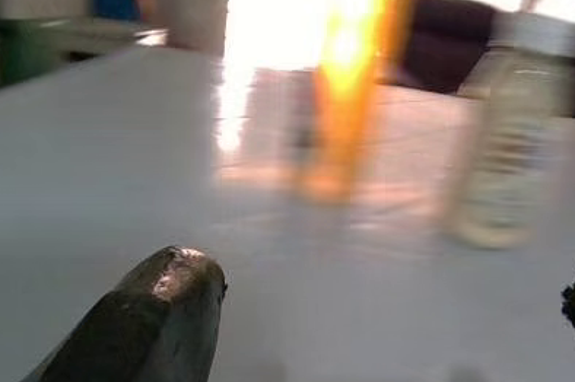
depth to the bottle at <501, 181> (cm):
33
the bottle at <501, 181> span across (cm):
4
